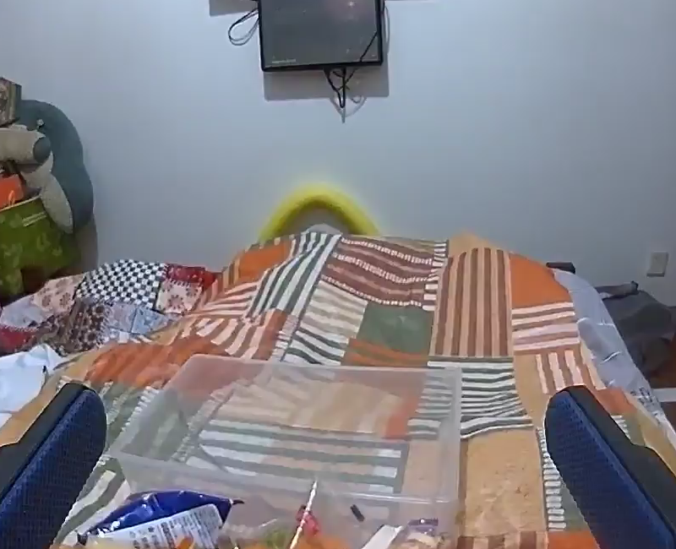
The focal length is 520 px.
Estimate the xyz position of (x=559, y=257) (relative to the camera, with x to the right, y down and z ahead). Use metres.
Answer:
(0.800, -0.056, 1.767)

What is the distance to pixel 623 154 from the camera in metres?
1.605

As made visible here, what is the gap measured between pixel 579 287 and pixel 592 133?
1.006m

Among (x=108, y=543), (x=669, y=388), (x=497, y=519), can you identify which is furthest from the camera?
(x=669, y=388)

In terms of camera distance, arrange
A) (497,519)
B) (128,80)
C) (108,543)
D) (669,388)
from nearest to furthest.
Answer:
(108,543)
(497,519)
(669,388)
(128,80)

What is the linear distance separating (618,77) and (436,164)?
0.724 metres

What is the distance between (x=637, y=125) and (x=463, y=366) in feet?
4.495

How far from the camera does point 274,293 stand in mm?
814

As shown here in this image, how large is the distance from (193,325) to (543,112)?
1.361m

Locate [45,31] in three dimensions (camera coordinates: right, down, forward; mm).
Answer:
(-1157, -949, 1666)

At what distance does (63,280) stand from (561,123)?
63.86 inches

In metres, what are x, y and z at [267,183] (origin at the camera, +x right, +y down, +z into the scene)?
(-0.245, -0.315, 1.787)

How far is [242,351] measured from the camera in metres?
0.710

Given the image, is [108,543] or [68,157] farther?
[68,157]

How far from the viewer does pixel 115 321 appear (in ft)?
3.780

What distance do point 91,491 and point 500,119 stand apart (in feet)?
5.243

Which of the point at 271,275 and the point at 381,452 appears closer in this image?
the point at 381,452

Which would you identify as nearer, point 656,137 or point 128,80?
point 656,137

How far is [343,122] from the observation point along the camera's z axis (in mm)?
1686

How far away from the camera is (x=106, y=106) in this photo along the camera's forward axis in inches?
68.83

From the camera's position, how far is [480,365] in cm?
71.5

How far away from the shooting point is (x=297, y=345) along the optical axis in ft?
2.386

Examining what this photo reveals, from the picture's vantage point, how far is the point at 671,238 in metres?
1.685
